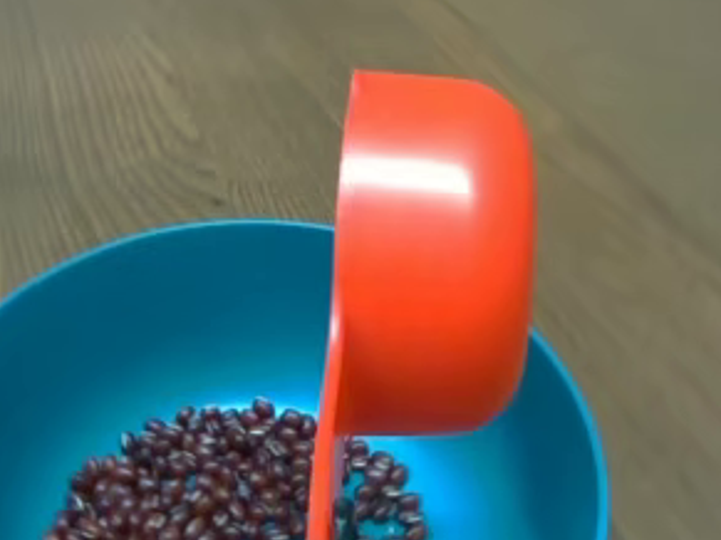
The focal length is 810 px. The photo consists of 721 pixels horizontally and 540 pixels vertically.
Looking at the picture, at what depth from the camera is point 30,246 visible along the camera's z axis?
39.8 centimetres

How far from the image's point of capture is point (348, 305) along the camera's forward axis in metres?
0.115

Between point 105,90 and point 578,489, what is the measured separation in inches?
17.12

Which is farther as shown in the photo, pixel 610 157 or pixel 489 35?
pixel 489 35

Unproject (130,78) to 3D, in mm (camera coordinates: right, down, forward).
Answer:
(-155, -128, 546)

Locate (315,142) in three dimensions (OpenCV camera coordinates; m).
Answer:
(-0.028, -0.079, 0.507)

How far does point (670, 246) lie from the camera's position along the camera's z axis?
1.507ft

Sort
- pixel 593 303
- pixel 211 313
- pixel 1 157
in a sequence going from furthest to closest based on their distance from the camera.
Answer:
pixel 1 157 → pixel 593 303 → pixel 211 313

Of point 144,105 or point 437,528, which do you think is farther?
point 144,105

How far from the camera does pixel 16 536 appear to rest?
21.9cm

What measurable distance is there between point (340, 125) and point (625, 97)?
0.181 m

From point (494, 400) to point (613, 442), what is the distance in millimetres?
238

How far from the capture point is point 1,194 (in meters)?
0.430

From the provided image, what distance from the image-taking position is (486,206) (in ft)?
0.383

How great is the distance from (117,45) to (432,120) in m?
0.516

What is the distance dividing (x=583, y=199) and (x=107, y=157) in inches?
11.09

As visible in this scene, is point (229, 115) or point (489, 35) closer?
point (229, 115)

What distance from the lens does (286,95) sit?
0.550 m

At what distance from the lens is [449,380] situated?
0.394ft

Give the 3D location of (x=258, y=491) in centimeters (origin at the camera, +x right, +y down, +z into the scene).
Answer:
(-3.2, 6.9, 24.7)

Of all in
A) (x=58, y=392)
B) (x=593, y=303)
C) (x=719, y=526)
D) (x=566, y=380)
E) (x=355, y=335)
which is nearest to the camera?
(x=355, y=335)

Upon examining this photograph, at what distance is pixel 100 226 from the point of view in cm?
41.5

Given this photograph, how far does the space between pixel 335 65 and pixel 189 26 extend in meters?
0.121
